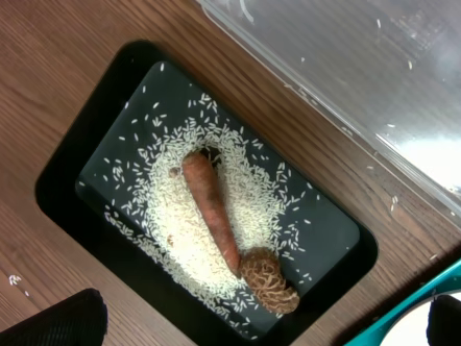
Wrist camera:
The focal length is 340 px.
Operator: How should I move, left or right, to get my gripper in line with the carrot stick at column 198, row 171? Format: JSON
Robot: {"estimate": "left"}
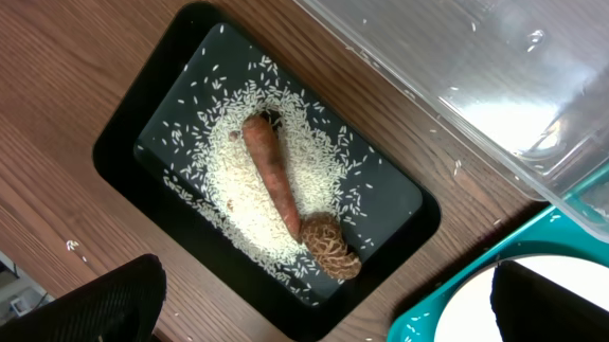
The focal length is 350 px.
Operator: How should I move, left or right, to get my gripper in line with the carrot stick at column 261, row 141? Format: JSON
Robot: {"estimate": "left"}
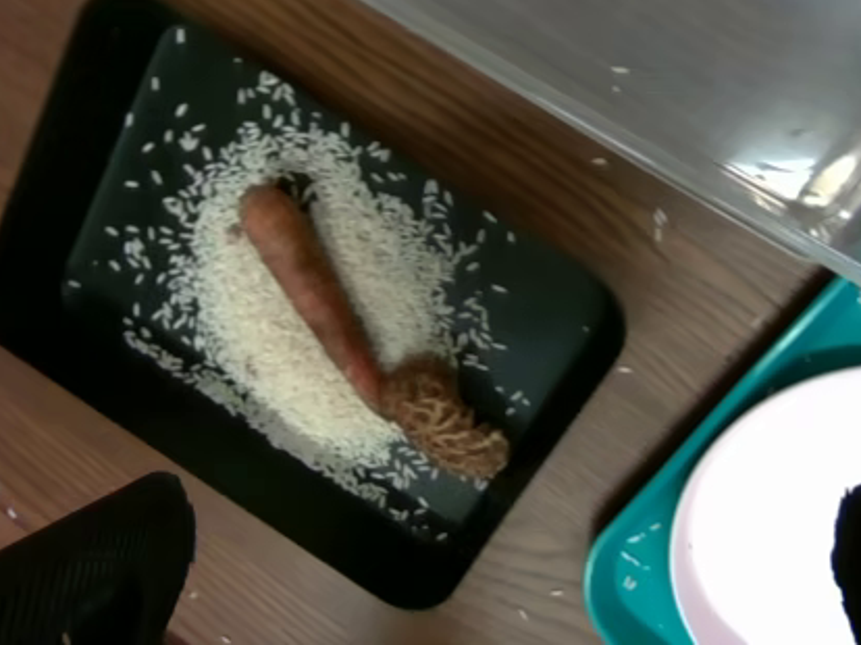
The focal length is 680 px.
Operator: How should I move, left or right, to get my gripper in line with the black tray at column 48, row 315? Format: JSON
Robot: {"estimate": "left"}
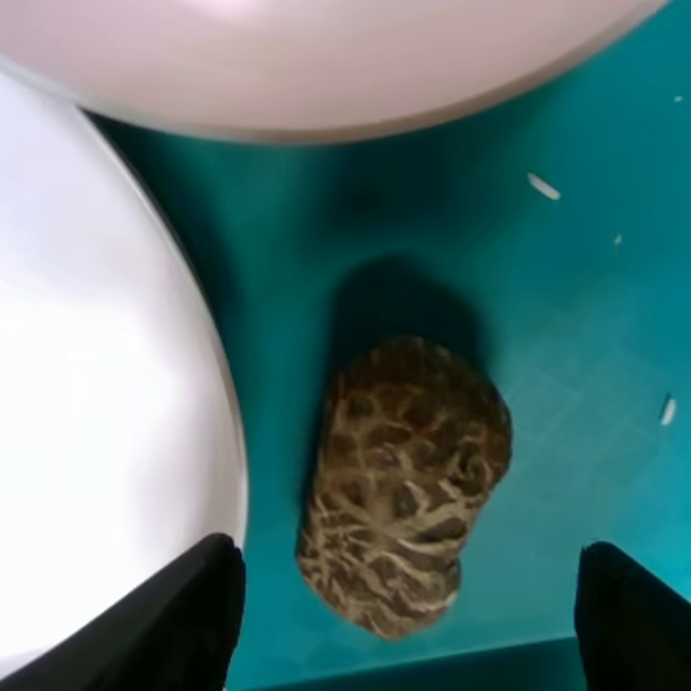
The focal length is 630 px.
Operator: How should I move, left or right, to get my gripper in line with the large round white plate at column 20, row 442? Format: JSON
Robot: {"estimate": "left"}
